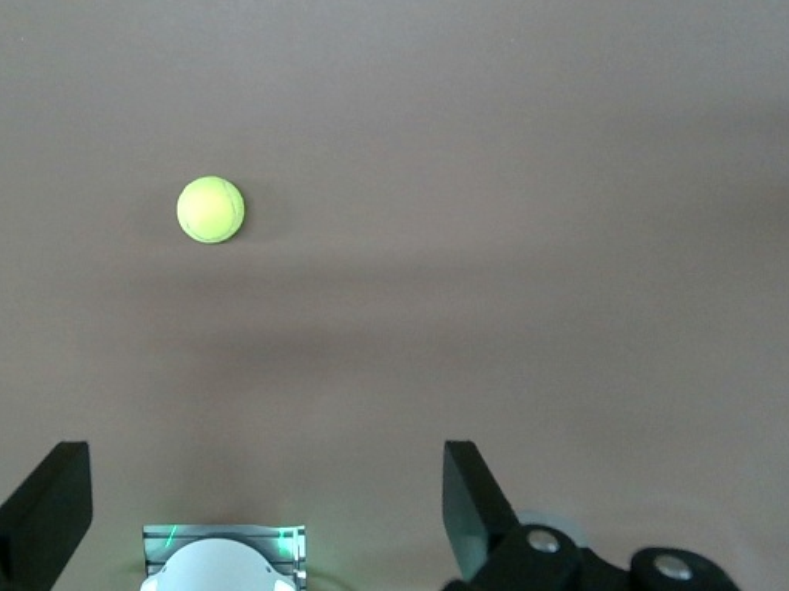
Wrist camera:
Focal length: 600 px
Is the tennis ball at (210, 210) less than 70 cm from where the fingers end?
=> Yes.
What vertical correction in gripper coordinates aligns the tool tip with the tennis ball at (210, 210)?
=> 4.2 cm up.
